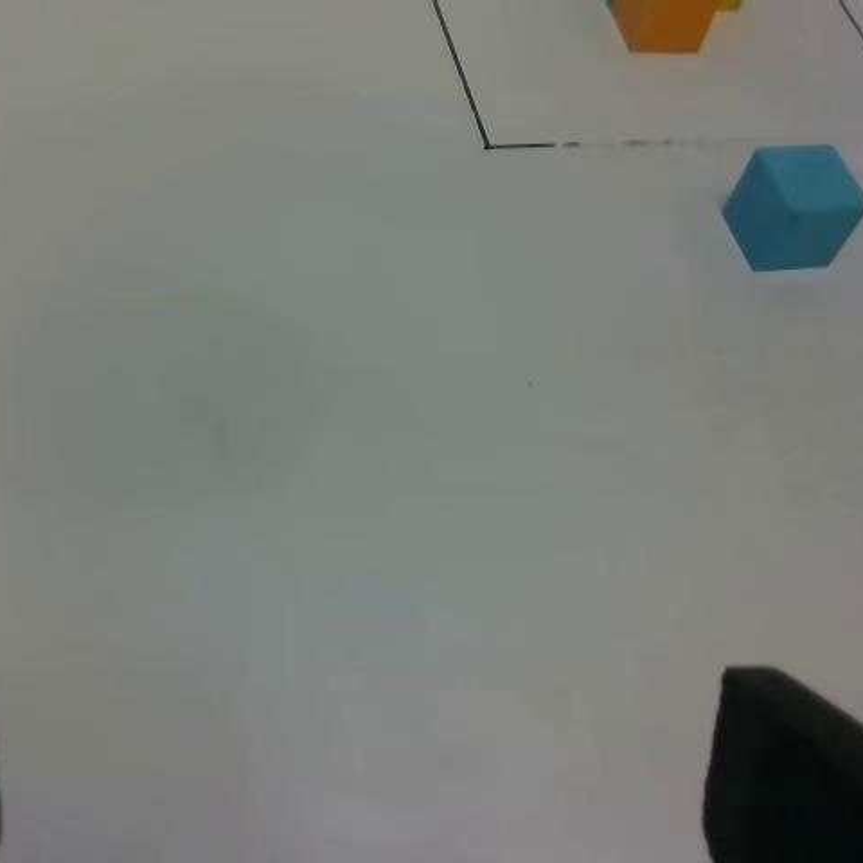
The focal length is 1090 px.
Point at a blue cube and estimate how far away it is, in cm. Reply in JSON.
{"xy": [797, 205], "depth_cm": 46.4}
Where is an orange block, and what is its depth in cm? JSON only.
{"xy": [640, 31], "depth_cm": 57.1}
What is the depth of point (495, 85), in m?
0.55
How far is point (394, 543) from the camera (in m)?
0.40
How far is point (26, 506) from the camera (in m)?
0.39
